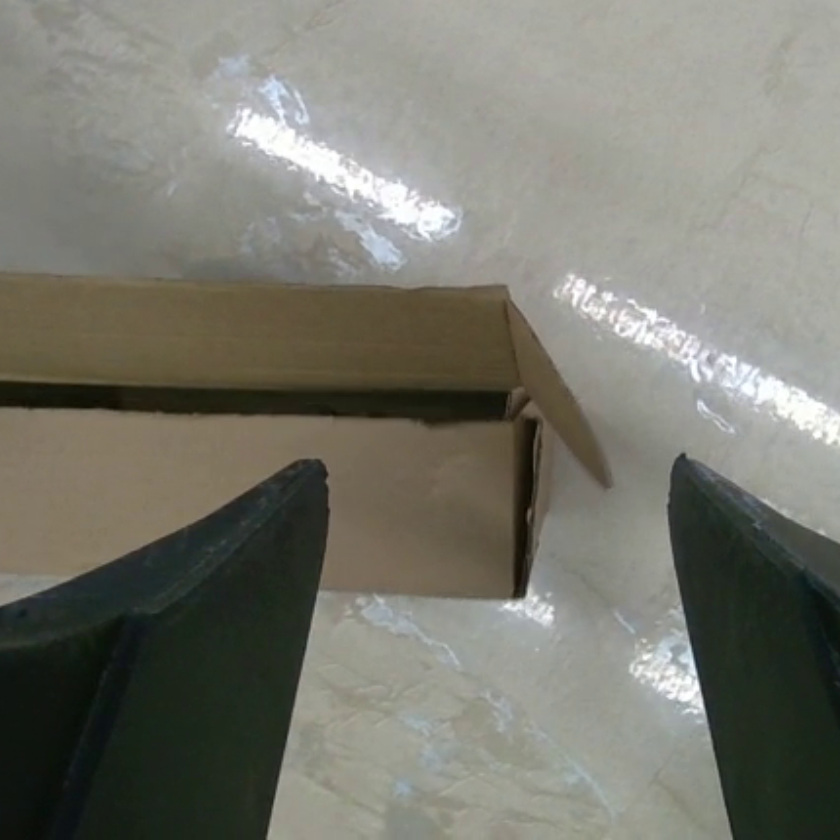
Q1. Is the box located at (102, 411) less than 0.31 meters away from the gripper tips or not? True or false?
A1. true

